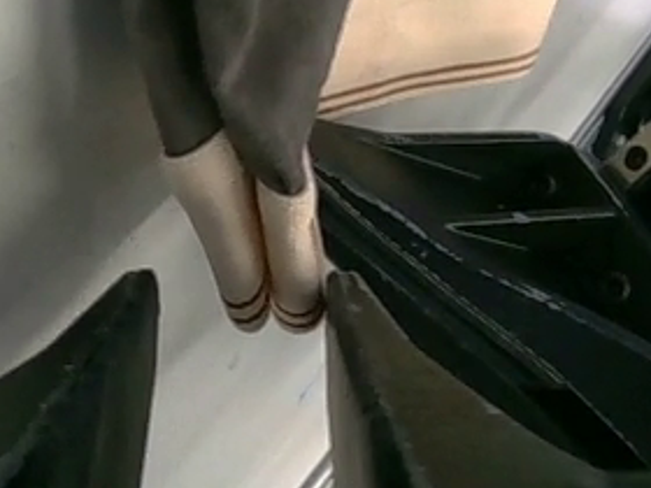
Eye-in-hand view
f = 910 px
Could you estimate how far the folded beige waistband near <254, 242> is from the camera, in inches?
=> 6
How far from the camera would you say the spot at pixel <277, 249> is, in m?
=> 0.15
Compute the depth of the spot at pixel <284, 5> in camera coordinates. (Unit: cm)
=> 13
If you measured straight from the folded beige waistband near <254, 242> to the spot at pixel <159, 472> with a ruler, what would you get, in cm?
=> 11
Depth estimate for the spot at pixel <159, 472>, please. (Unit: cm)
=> 24
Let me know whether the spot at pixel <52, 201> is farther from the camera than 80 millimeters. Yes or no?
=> yes
